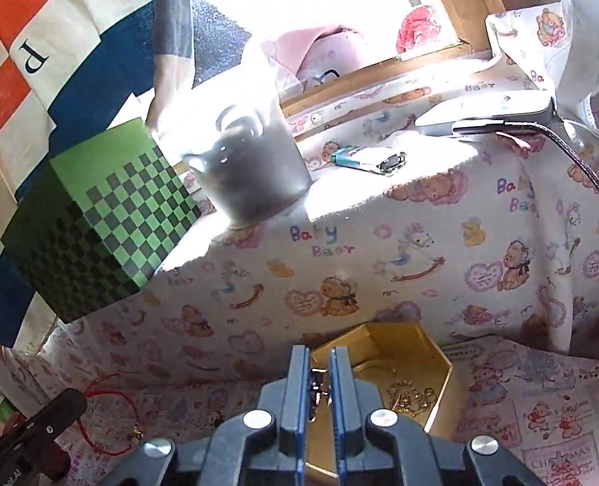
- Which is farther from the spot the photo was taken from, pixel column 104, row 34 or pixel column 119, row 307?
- pixel column 119, row 307
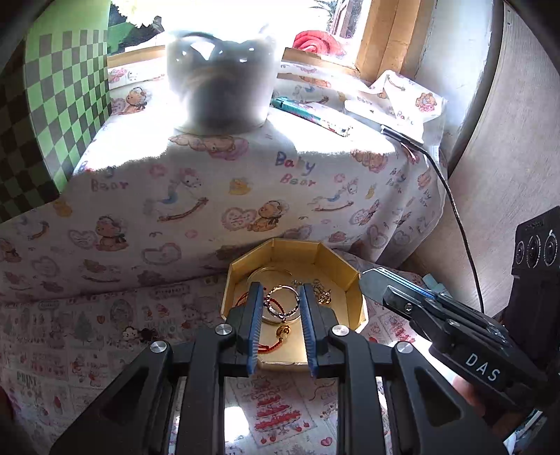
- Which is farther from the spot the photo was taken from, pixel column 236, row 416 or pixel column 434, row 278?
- pixel column 434, row 278
